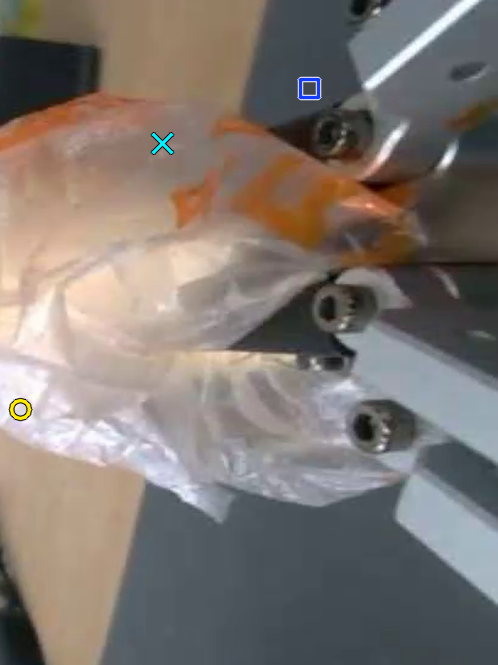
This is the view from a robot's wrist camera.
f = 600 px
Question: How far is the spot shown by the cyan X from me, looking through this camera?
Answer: 10.7 centimeters.

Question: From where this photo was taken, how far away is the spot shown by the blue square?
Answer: 22.2 centimeters.

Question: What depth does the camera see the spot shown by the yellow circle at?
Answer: 12.9 centimeters.

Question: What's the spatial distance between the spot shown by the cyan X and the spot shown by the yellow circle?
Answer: 6.1 centimeters.

